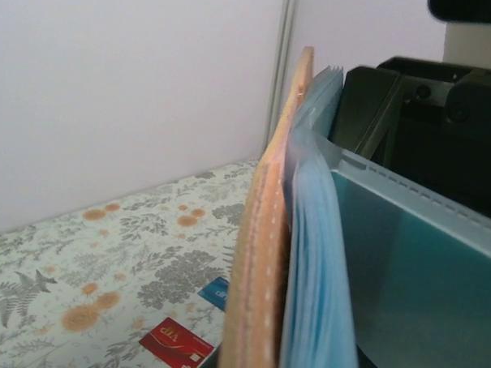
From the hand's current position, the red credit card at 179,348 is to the left.
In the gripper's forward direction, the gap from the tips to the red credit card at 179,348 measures 0.244 m.
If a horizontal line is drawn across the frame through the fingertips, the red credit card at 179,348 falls below it.
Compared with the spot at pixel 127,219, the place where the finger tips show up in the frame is lower.
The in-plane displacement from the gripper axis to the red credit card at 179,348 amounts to 0.141 m left and 0.331 m down.
